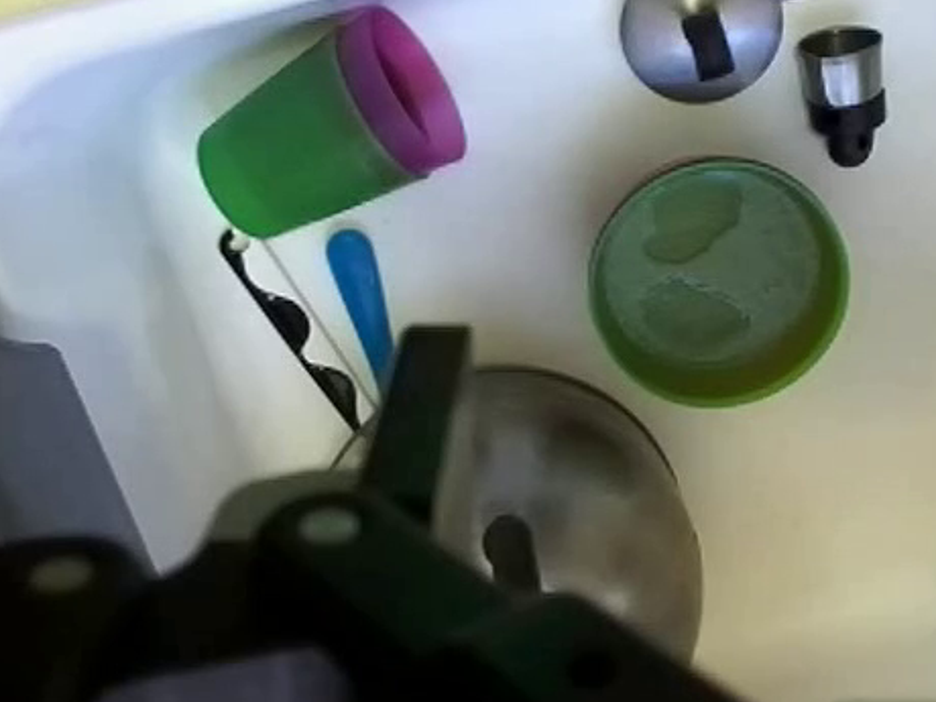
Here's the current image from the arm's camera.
Input: will need to grip the green bowl at pixel x=713, y=251, how wide is it
Options: 23.3 cm | 11.8 cm
Output: 11.8 cm
Input: From where this photo was taken, how far away is the green bowl at pixel x=713, y=251?
Options: 42.8 cm | 110.9 cm | 68.9 cm
Output: 68.9 cm
